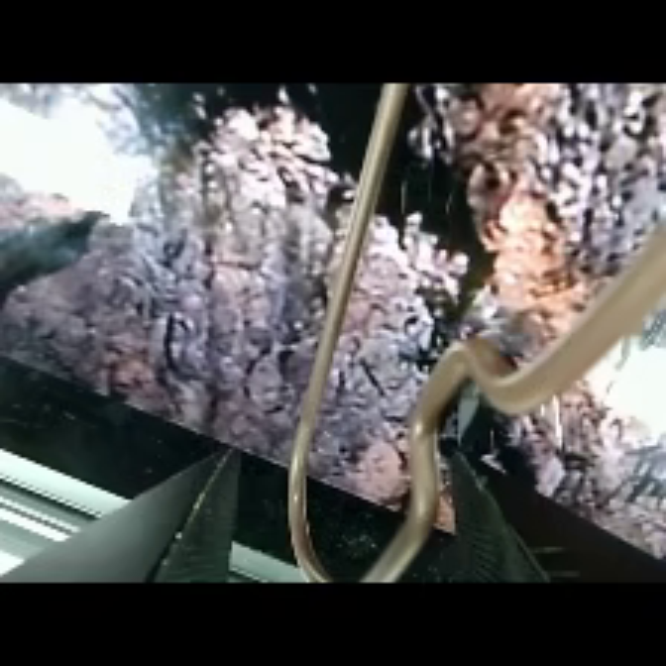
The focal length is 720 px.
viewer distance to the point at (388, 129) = 16 cm
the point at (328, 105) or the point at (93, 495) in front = the point at (328, 105)
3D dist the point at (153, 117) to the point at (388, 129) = 6 cm
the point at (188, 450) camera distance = 22 cm
